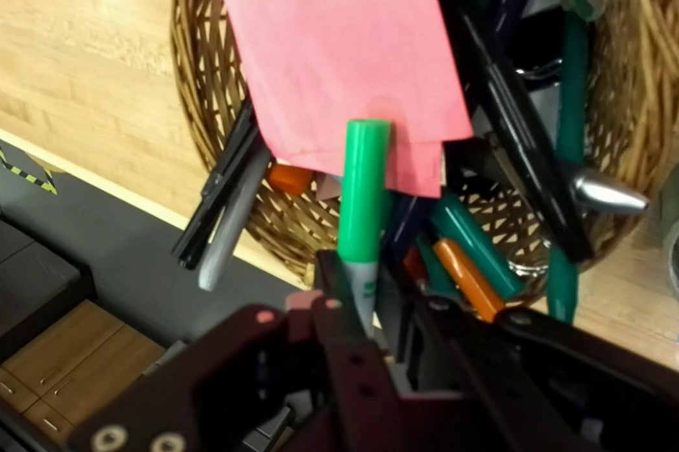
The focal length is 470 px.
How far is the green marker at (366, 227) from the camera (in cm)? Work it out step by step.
Real size ~ 1.4 cm
Edges: (338, 225), (385, 229)
Size in the image = sqrt((385 - 338)**2 + (229 - 225)**2) = 47 px
Distance = focal length * real size / size in the image = 470 * 1.4 / 47 = 14.0 cm
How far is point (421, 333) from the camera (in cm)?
12.2
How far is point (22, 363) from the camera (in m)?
2.469
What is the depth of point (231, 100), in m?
0.210
